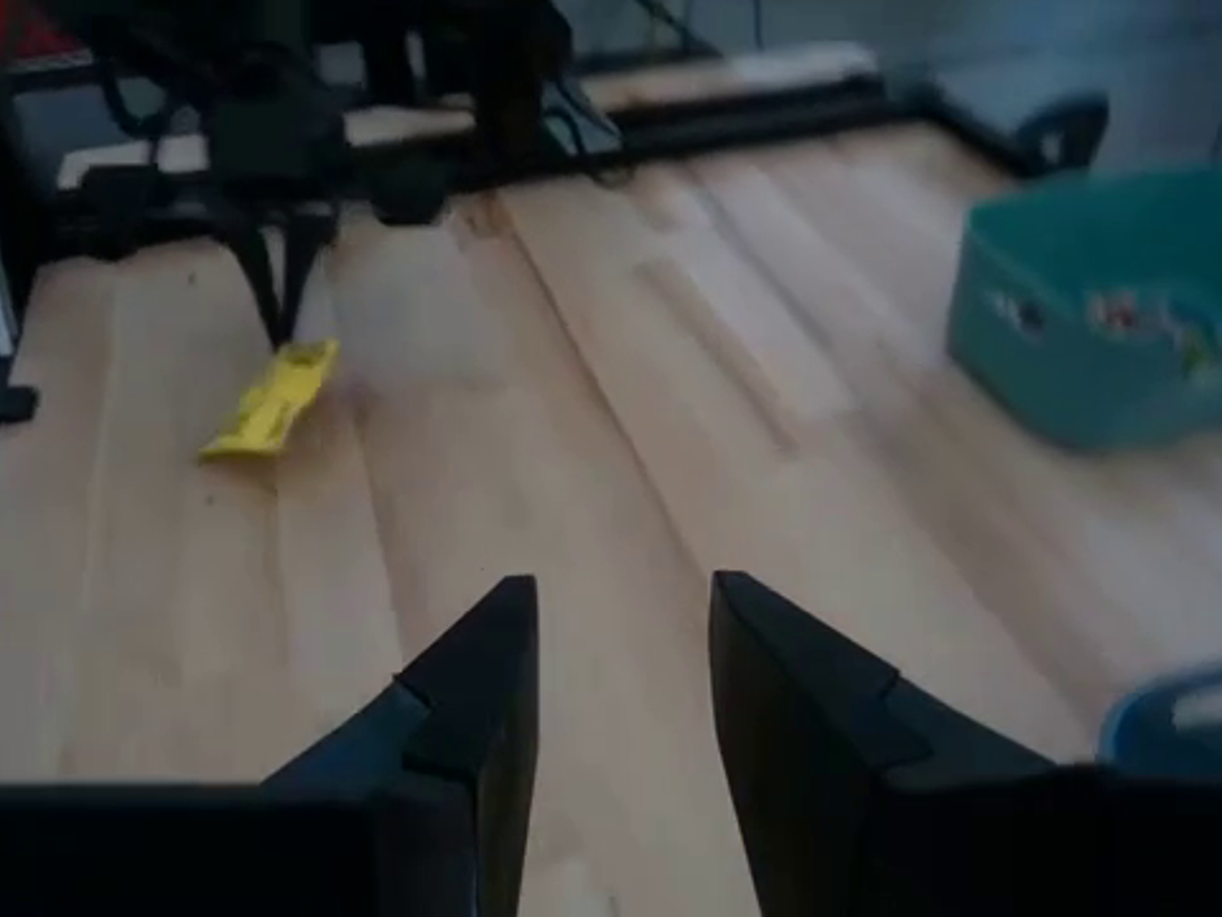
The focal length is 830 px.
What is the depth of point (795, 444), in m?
0.438
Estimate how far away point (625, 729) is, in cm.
32.6
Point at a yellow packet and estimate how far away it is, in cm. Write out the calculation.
Pixel: (278, 398)
Edge pixels: (238, 455), (321, 342)
Apparent size = √((321 − 238)² + (455 − 342)²) = 140 px
Actual size ≈ 7.9 cm
Depth = focal length × actual size ÷ apparent size = 830 × 7.9 ÷ 140 = 46.8 cm
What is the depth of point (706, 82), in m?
0.759
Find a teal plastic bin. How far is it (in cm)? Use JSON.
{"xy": [1144, 314], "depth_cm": 48.6}
